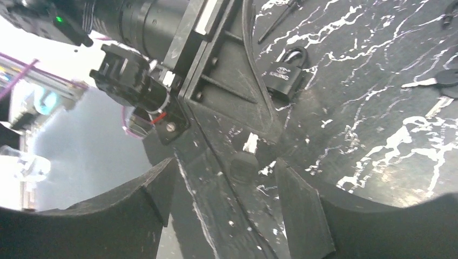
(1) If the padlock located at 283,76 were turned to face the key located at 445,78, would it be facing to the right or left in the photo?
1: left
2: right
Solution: 2
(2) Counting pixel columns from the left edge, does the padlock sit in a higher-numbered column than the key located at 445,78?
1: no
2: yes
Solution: 1
